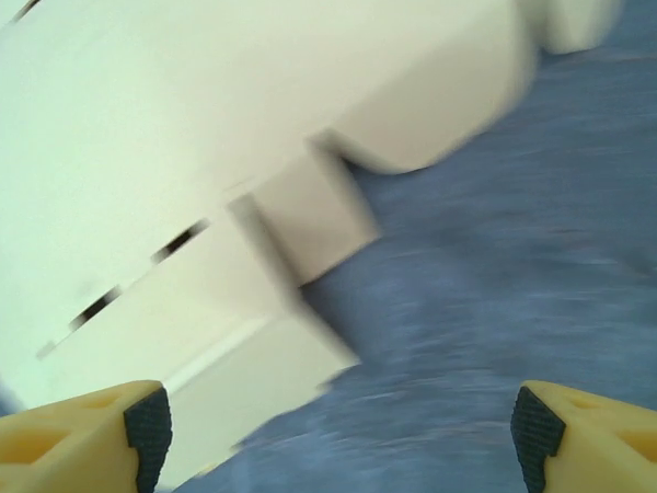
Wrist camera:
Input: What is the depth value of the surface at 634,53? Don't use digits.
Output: seventeen centimetres
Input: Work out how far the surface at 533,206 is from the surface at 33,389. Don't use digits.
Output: twenty-two centimetres
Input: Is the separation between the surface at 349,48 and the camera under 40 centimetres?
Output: yes
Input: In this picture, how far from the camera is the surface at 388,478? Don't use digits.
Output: sixteen centimetres
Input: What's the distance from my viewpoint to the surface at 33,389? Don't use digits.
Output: eighteen centimetres
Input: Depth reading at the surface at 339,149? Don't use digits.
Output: seventeen centimetres
